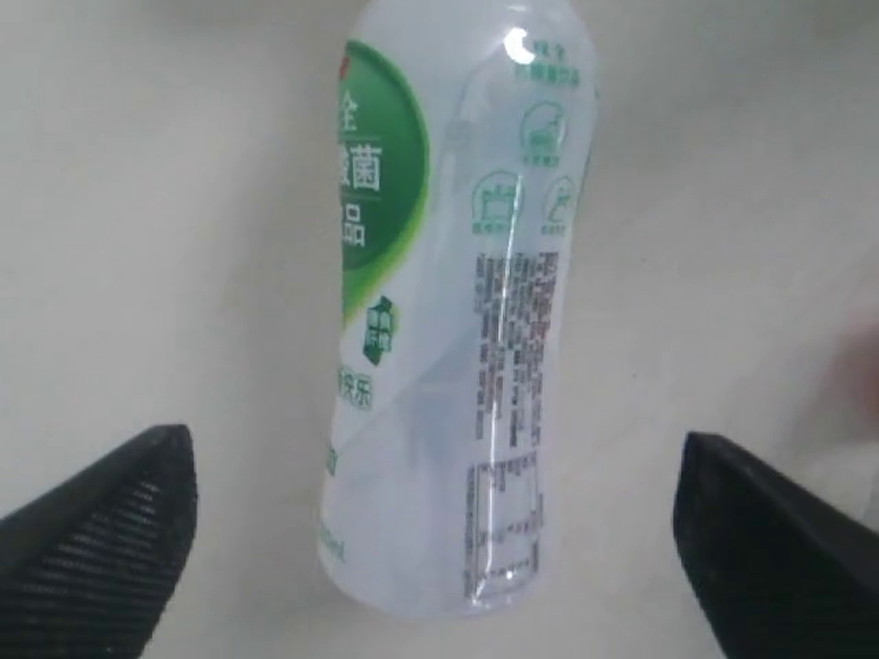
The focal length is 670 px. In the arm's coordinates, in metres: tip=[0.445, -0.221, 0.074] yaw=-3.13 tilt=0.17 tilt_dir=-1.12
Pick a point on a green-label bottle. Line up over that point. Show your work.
Green-label bottle: at (452, 316)
Going straight down, the gripper lands at: (454, 412)
Error right in the picture ≈ -0.001 m
Error up in the picture ≈ 0.022 m
Picture right, in the arm's axes = (cos(yaw), sin(yaw)) = (cos(-3.13), sin(-3.13)) = (-1.000, -0.012)
Picture up, in the arm's axes = (-sin(yaw), cos(yaw)) = (0.012, -1.000)
Move = error right × picture right + error up × picture up = -0.001 × (-1.000, -0.012) + 0.022 × (0.012, -1.000) = (0.001, -0.022) m
Goal = tip + move = (0.445, -0.221) + (0.001, -0.022) = (0.446, -0.243) m
Length of the move = √(0.001² + (-0.022)²) = 0.022 m
Lined up before the move (within 0.02 m)? 0.022 ≥ 0.02, so no
